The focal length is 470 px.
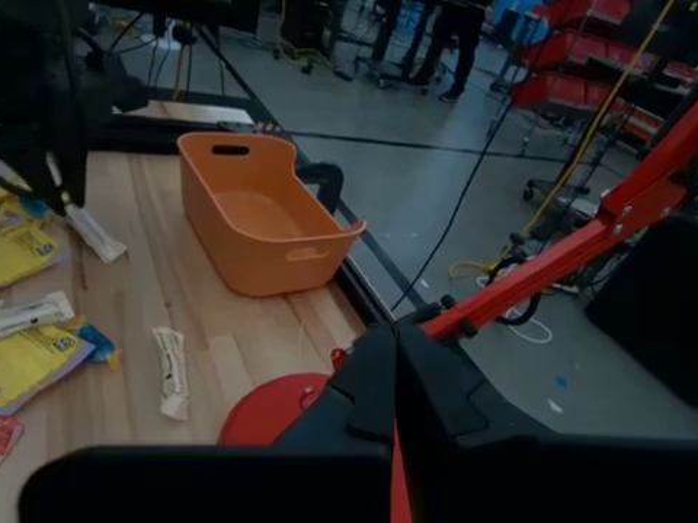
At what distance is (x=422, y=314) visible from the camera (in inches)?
11.83

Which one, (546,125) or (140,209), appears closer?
(140,209)

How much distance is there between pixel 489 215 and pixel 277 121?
1517 millimetres

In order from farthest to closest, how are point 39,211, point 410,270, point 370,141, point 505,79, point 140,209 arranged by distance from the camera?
point 505,79 → point 370,141 → point 410,270 → point 140,209 → point 39,211

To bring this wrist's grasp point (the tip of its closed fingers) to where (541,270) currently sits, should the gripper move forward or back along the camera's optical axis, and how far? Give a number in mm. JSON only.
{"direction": "forward", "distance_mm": 180}

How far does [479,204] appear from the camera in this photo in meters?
3.042

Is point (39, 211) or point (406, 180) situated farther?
point (406, 180)

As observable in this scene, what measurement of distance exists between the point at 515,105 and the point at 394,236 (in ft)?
7.945

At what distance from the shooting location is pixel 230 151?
0.552 meters

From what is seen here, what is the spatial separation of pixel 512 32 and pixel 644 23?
2839 mm

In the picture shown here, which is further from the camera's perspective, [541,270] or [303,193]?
[303,193]

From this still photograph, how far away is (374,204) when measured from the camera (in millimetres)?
2609

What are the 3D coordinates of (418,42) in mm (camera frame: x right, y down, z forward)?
(676, -2148, 4650)

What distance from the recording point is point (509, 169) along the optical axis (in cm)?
378.9

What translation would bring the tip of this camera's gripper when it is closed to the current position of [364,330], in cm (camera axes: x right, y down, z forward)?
(0.7, 4.9, 35.5)

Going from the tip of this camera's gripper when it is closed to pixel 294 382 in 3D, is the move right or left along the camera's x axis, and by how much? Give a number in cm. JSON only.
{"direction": "left", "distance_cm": 4.9}

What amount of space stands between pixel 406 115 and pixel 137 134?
380.5cm

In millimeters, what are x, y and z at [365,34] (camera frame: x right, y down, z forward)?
(180, -2479, 5145)

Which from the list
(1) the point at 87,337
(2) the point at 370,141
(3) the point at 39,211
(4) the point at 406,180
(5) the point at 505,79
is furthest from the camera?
(5) the point at 505,79

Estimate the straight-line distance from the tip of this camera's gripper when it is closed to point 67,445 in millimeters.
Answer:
276

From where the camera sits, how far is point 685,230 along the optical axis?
6.441 ft

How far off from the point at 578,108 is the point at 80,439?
4311 mm

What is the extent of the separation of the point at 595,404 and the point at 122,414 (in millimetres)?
1884

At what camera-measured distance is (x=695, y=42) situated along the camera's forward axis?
236.7 centimetres

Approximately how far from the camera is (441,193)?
9.823 feet

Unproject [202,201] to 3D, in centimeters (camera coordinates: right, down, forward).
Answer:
(-14.0, -5.8, 44.8)

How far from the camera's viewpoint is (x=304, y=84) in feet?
13.040
